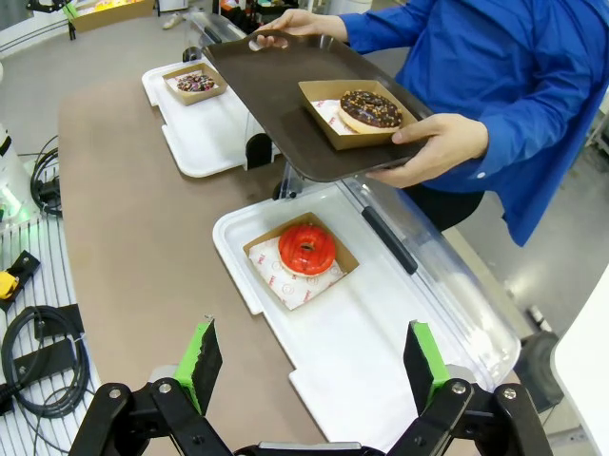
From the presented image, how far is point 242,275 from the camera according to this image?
1.676 feet

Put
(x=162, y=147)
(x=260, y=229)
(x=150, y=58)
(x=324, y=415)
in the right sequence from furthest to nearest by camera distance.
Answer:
(x=150, y=58) > (x=162, y=147) > (x=260, y=229) > (x=324, y=415)

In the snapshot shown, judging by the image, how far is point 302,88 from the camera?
17.80 inches

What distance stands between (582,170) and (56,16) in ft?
19.668

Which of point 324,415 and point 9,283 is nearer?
point 324,415

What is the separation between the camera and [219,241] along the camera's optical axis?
53.8 cm

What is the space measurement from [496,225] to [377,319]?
188.4cm

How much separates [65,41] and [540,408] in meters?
4.764

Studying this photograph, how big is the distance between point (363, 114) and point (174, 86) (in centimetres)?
57.0

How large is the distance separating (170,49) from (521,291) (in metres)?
3.272

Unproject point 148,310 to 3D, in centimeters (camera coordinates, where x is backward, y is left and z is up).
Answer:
(-47.9, 23.7, -11.4)

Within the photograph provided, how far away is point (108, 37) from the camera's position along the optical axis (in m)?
2.676

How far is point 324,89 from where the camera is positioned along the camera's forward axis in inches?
18.59

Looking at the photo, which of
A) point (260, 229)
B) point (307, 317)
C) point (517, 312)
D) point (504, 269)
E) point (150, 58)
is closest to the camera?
point (307, 317)

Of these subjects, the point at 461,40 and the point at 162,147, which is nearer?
the point at 461,40

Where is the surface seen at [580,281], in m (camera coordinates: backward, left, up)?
(-1.883, -1.968, -0.333)

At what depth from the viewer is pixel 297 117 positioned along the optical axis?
1.503ft

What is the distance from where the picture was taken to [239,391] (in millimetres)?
435

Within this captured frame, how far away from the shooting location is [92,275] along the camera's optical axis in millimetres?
493

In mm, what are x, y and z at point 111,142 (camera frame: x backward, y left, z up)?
(-669, 432, 208)

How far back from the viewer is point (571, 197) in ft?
7.888

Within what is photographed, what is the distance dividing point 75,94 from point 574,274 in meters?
2.881

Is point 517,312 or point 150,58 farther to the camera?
point 150,58
